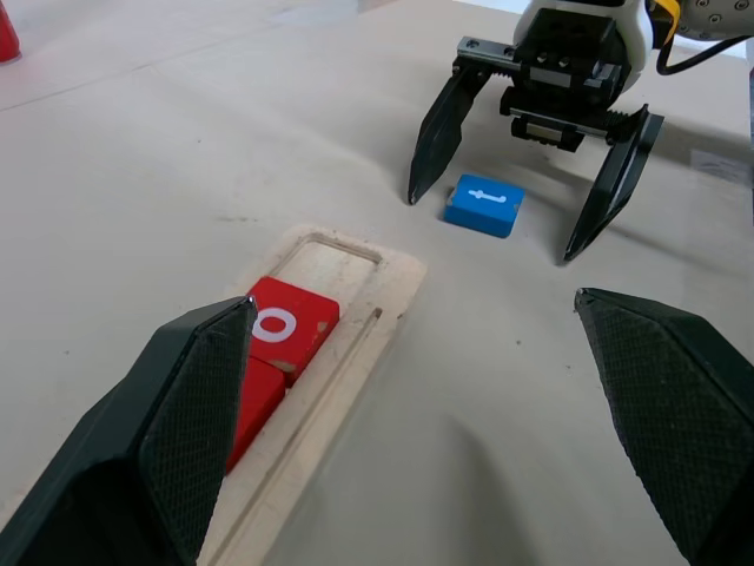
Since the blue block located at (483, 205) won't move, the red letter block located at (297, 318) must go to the right in the image to meet it.
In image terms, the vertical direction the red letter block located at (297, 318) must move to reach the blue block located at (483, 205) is up.
